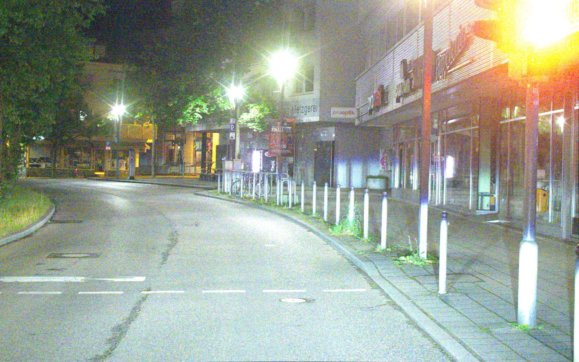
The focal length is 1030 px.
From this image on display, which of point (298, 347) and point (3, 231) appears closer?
point (298, 347)

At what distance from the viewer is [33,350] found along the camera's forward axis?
8.42m

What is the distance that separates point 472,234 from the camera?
805 inches

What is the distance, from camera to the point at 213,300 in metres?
11.6

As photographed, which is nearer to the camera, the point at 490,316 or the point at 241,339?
the point at 241,339

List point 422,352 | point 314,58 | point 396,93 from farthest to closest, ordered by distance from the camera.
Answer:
point 314,58 > point 396,93 > point 422,352

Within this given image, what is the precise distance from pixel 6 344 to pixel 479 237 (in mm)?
12438

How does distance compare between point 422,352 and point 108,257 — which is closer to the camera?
point 422,352

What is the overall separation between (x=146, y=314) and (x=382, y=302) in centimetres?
259

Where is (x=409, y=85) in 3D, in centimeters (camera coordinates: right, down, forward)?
(344, -255, 2898)

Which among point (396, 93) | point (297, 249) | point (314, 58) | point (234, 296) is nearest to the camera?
point (234, 296)

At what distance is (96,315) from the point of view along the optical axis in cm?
1025

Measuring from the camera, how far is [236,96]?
5557 cm

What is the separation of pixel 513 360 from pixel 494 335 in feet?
3.73

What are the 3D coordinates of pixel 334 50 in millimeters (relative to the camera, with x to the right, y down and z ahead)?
(2283, -6146, 50604)

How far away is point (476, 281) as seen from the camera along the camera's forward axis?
41.4 ft

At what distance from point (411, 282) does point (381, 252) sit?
334 cm

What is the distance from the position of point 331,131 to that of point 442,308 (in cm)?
4191

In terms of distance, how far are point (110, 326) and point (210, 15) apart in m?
41.7

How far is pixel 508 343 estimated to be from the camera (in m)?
8.45

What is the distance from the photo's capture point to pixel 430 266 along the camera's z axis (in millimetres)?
14111

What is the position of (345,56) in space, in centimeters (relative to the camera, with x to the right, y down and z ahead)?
(285, -589, 5085)

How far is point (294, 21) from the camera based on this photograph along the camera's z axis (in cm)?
5019
